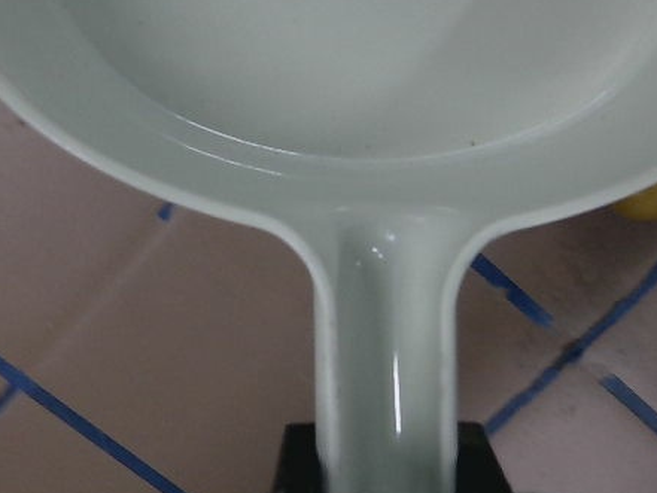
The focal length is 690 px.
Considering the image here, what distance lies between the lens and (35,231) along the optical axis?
40.0cm

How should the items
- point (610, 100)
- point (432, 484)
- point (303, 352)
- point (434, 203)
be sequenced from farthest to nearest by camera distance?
point (303, 352) → point (610, 100) → point (434, 203) → point (432, 484)

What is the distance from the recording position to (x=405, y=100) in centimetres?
19.4

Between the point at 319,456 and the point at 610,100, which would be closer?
the point at 319,456

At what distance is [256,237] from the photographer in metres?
0.401

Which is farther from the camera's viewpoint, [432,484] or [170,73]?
[170,73]

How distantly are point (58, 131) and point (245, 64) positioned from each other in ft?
0.212

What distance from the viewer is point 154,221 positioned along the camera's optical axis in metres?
0.398

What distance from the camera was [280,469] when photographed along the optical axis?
138mm

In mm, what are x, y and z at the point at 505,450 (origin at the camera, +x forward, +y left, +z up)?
(443, -112, -129)

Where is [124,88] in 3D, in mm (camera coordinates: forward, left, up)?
(186, 55, 43)

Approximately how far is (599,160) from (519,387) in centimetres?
29.4

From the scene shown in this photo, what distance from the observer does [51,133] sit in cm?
14.3

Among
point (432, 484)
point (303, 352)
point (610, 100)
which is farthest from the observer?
point (303, 352)

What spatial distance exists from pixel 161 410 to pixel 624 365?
0.286m

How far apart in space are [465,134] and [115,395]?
0.315 meters

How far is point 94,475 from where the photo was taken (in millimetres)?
447

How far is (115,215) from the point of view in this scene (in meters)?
0.397

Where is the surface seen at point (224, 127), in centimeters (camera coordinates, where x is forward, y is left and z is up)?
(19.3, 2.9, 3.3)

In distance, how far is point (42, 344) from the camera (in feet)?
1.379

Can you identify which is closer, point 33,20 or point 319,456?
point 319,456

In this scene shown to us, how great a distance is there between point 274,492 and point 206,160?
8.5 cm

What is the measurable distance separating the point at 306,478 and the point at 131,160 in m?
0.077
